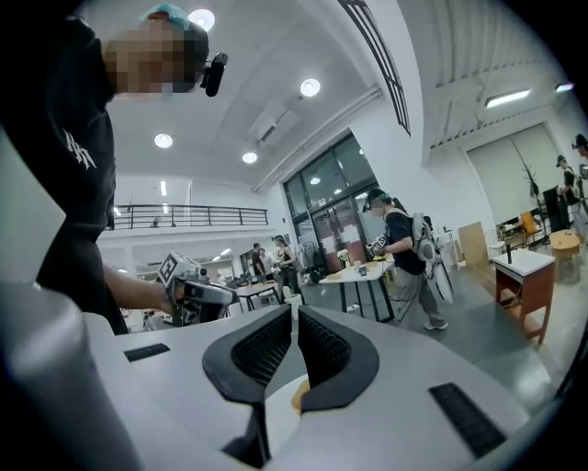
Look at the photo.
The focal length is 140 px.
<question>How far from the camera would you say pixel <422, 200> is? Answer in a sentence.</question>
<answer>Pixel <422, 200> is at a depth of 249.2 cm.</answer>
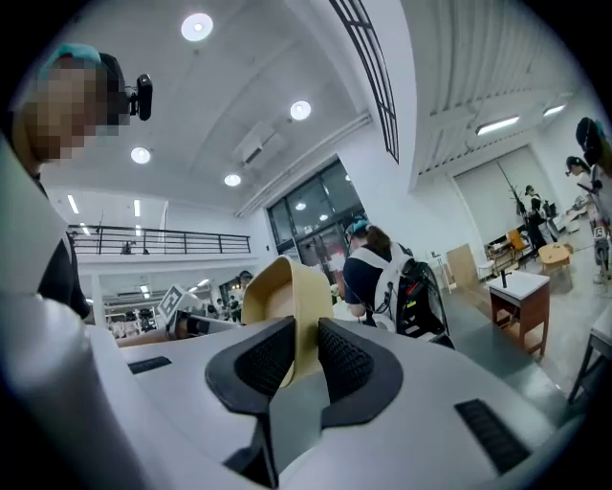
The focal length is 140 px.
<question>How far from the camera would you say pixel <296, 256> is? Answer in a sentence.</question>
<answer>Pixel <296, 256> is at a depth of 506.4 cm.</answer>
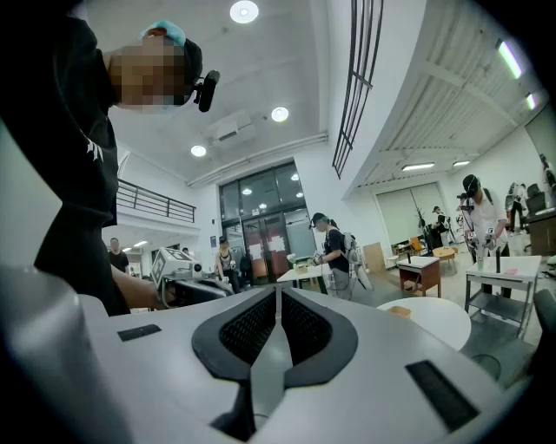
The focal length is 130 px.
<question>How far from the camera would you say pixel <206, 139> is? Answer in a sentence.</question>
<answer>Pixel <206, 139> is at a depth of 406.6 cm.</answer>
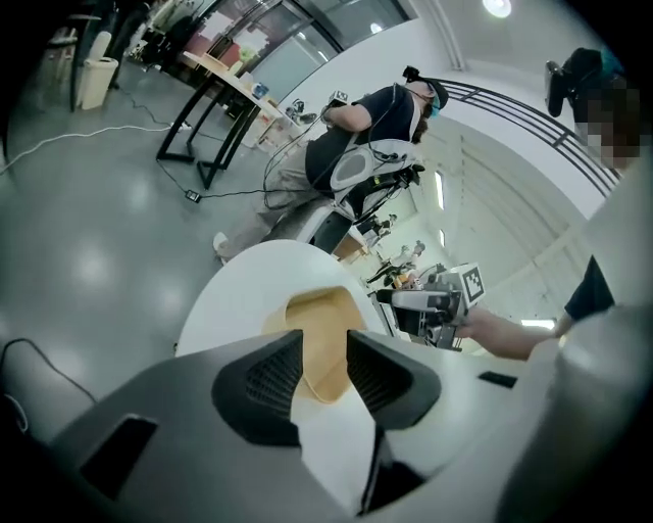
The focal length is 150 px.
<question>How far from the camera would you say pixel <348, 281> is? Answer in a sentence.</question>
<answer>Pixel <348, 281> is at a depth of 43.0 cm.</answer>
